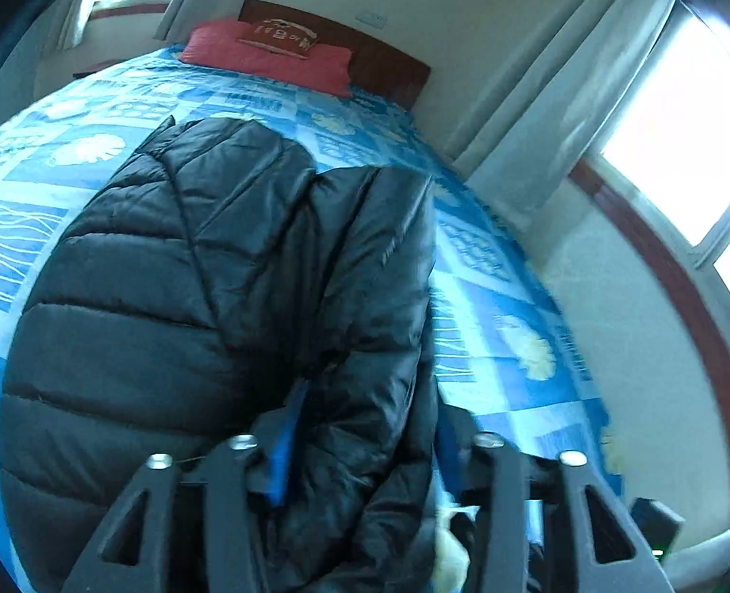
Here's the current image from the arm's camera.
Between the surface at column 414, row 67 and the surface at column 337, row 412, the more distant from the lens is the surface at column 414, row 67.
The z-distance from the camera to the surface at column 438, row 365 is 12.2 inches.
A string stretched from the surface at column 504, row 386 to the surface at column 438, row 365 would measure 4.4 inches.
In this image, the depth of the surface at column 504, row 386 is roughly 13.4 inches.
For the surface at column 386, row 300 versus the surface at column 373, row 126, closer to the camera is the surface at column 386, row 300.
